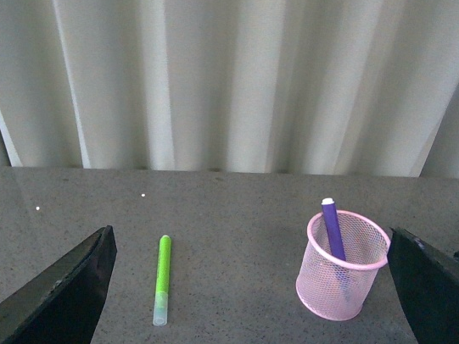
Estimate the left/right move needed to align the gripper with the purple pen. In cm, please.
right 11.8
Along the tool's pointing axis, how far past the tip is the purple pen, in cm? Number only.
23.9
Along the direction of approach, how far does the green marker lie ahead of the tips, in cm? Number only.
25.3
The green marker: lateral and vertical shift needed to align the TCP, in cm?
left 8.0, then down 25.6
